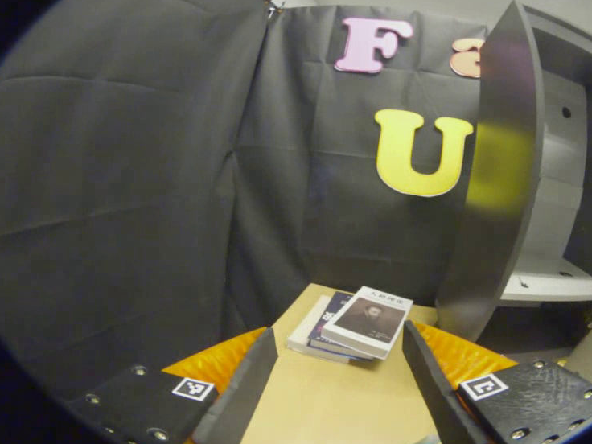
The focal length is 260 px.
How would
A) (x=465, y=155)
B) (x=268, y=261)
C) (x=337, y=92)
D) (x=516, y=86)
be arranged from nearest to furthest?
(x=516, y=86), (x=465, y=155), (x=337, y=92), (x=268, y=261)

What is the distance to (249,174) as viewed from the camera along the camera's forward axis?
95.0 cm

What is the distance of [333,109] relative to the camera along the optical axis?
2.759 ft

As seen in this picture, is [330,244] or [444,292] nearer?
[444,292]

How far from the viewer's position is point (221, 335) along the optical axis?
96.1 cm

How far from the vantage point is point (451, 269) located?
23.76 inches

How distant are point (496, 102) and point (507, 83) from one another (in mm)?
78

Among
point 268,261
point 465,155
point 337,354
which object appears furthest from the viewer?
point 268,261

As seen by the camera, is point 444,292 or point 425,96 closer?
point 444,292

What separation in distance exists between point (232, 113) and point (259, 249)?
23.92 inches

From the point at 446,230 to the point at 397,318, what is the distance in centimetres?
40.1

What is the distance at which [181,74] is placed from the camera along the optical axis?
66.2 centimetres

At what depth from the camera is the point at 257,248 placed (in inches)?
39.49

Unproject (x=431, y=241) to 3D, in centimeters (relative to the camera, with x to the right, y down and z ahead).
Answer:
(46.5, 8.5, 80.0)

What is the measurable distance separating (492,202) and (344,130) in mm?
590

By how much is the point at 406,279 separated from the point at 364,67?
0.935 m

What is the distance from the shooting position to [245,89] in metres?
0.884

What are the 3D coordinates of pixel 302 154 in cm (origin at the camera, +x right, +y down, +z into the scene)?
(2.0, -27.4, 89.7)

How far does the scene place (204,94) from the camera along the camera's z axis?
0.756m

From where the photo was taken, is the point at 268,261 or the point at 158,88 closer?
the point at 158,88

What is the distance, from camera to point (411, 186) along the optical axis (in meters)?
0.782

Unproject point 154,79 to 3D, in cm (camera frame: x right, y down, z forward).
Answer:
(-47.1, -48.5, 59.7)

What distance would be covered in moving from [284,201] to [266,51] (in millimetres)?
725
